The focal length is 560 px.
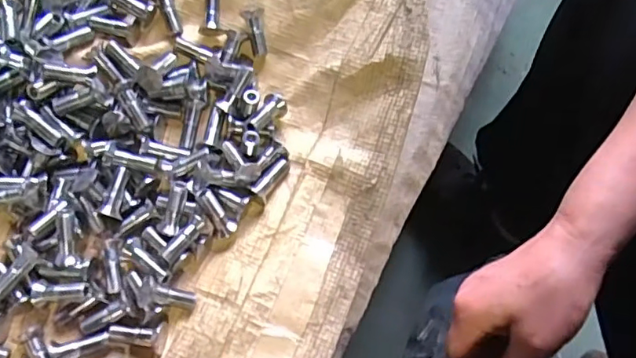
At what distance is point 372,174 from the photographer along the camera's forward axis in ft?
1.267

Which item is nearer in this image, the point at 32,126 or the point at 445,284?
the point at 32,126

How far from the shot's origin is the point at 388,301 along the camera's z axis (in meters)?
0.693

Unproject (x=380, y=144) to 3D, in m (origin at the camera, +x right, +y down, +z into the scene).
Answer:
(0.043, -0.024, 0.391)

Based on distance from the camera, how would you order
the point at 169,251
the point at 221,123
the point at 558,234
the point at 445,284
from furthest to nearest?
the point at 445,284
the point at 221,123
the point at 169,251
the point at 558,234

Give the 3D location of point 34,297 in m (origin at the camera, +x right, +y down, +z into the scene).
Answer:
(-0.180, 0.076, 0.351)

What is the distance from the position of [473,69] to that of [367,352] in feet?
1.195

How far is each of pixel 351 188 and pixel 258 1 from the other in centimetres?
16.3

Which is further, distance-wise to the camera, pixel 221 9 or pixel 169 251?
pixel 221 9

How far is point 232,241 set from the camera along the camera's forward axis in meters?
0.387

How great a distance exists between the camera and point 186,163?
0.386m

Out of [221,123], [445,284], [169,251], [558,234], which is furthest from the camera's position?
[445,284]

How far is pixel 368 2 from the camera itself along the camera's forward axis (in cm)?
40.7

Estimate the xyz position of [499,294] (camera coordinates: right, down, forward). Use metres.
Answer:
(0.105, 0.066, 0.335)

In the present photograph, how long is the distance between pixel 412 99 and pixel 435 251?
328mm

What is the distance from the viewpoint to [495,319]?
338 mm

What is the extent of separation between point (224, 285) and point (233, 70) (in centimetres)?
15.4

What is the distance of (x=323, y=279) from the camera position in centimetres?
37.7

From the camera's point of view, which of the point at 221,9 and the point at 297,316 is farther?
the point at 221,9

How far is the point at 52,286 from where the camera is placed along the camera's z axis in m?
0.355

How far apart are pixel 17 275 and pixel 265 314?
15.8 centimetres

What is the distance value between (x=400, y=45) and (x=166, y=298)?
231mm

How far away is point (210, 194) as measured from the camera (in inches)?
14.51
